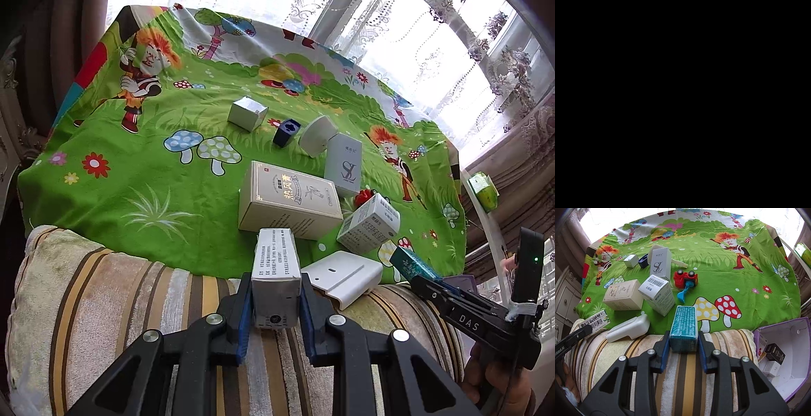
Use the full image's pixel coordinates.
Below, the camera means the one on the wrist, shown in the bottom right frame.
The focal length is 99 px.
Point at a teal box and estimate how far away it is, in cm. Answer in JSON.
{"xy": [684, 324], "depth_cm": 11.6}
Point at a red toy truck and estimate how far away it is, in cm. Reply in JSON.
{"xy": [685, 278], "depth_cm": 20.3}
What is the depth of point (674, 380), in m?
0.082
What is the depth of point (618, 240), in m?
0.364
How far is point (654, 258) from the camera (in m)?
0.212
